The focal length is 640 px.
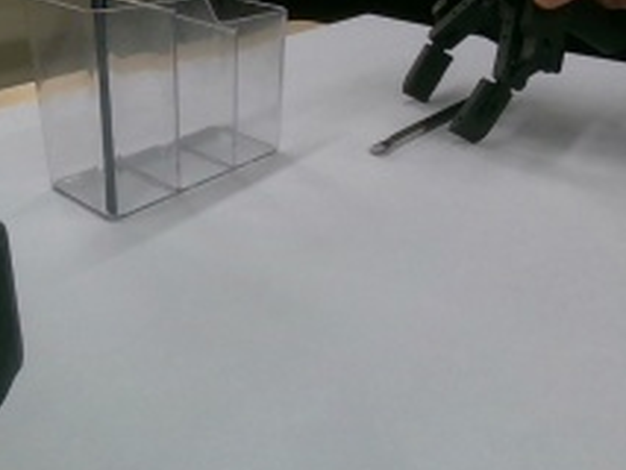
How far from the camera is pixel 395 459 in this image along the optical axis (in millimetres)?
198

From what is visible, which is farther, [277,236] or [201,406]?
[277,236]

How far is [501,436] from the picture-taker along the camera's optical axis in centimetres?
21.0

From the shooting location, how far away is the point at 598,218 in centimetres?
33.9

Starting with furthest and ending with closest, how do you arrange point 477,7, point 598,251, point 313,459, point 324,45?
point 324,45 → point 477,7 → point 598,251 → point 313,459

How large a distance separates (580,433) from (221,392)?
116 millimetres

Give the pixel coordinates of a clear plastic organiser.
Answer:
[216, 71]

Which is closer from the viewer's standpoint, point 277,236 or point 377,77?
point 277,236

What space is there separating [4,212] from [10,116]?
0.140m

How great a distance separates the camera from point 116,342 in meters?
0.231

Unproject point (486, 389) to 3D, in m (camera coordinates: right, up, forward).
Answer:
(0.059, -0.053, 0.227)

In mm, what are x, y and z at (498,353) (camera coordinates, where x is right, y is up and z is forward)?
(68, -44, 244)

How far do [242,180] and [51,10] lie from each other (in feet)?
0.435

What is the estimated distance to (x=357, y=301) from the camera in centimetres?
26.5

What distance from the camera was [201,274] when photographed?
272 millimetres

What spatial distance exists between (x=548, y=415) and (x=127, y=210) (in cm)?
20.2

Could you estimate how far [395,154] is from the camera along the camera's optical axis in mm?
395

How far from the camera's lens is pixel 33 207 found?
311 mm
